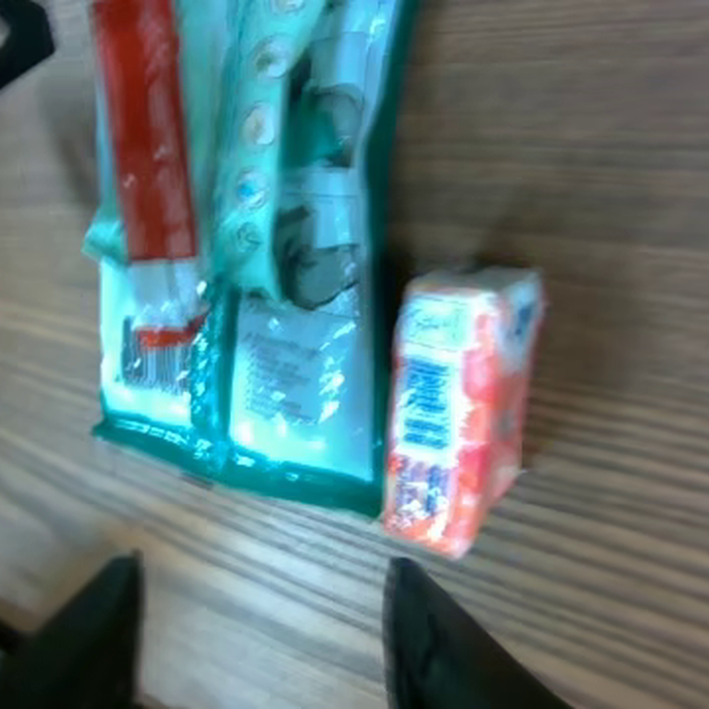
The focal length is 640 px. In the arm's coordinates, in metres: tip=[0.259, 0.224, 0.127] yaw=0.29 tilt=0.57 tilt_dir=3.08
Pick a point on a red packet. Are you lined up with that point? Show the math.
Red packet: pixel (469, 322)
Going straight down, the gripper lands at: (435, 421)
Error right in the picture ≈ 0.007 m
Error up in the picture ≈ 0.027 m
Picture right, in the arm's axes = (cos(yaw), sin(yaw)) = (cos(0.29), sin(0.29)) = (0.958, 0.286)
Picture up, in the arm's axes = (-sin(yaw), cos(yaw)) = (-0.286, 0.958)
Move = error right * picture right + error up * picture up = 0.007 * (0.958, 0.286) + 0.027 * (-0.286, 0.958) = (-0.001, 0.028) m
New position = tip + move = (0.259, 0.224) + (-0.001, 0.028) = (0.258, 0.252) m
Length of the move = sqrt((-0.001)^2 + 0.028^2) = 0.028 m
Lined up (within 0.02 m)? 0.028 >= 0.02, so no
